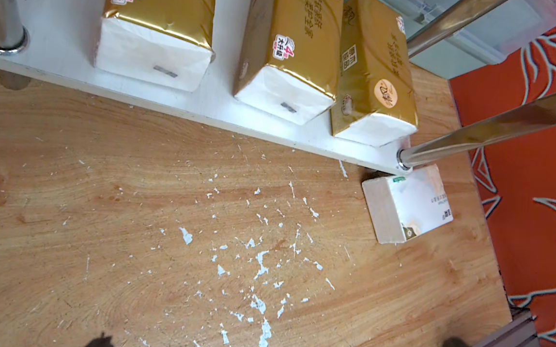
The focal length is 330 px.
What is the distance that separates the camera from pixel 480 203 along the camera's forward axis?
0.702m

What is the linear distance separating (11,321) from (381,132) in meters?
0.398

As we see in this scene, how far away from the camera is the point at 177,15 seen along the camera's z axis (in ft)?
0.777

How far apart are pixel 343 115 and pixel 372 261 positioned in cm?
22.1

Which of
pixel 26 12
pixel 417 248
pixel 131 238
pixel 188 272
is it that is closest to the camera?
pixel 26 12

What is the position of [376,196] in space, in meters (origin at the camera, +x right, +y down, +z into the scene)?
(0.146, 0.032, 0.486)

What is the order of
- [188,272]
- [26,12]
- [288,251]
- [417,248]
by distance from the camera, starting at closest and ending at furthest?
1. [26,12]
2. [188,272]
3. [288,251]
4. [417,248]

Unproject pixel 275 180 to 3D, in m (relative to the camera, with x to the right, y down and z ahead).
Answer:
(-0.003, 0.008, 0.425)

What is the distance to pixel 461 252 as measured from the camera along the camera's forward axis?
624 mm

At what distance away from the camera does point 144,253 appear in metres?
0.320

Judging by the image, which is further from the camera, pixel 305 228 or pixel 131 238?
pixel 305 228

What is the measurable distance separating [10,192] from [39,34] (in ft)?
0.415

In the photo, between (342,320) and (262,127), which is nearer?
(262,127)

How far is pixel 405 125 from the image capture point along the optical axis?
37.9cm

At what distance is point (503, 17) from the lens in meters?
0.534

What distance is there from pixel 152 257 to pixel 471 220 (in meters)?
0.623

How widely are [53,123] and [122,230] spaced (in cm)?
11.4

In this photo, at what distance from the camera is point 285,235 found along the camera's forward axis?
0.414 meters

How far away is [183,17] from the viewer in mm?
240

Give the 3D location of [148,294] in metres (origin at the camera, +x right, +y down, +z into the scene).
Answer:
(-0.125, 0.110, 0.313)

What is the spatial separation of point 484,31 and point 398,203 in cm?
34.1

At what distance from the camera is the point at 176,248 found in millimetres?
337

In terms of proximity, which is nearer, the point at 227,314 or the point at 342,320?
the point at 227,314
